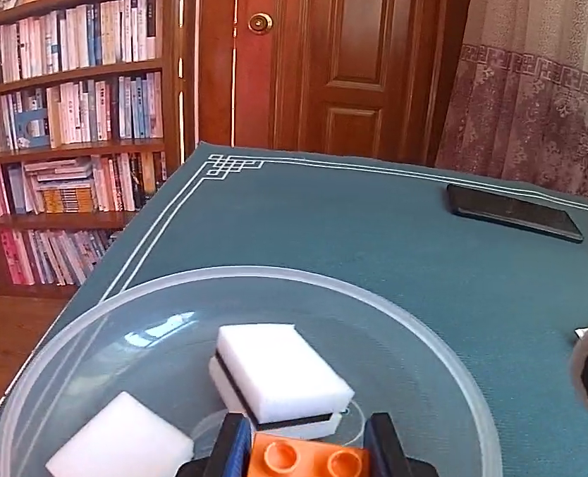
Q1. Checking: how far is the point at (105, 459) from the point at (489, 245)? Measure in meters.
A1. Close to 0.372 meters.

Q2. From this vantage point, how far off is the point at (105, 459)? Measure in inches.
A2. The camera is 5.7 inches from the point at (105, 459).

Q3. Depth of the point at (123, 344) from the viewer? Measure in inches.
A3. The depth is 8.8 inches.

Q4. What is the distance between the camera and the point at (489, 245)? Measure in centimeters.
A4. The point at (489, 245) sits about 39.2 centimeters away.

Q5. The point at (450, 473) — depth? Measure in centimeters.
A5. Roughly 15.7 centimeters.

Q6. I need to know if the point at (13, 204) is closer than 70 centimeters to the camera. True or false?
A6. False

